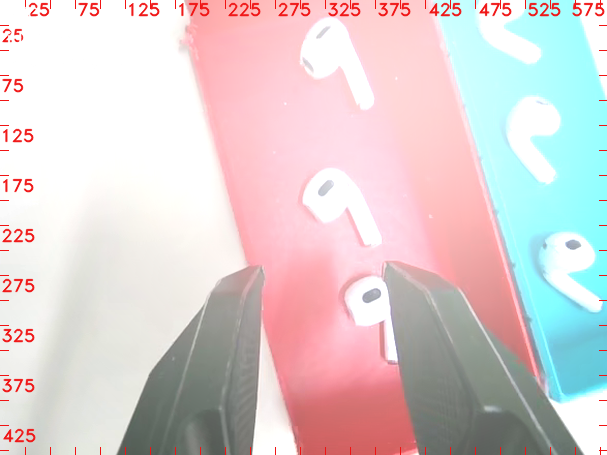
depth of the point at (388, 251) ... 19.1 cm
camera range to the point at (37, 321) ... 16.8 cm
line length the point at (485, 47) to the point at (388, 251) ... 11.3 cm
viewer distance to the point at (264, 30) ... 18.7 cm
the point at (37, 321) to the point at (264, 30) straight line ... 16.1 cm
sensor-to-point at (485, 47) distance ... 20.1 cm
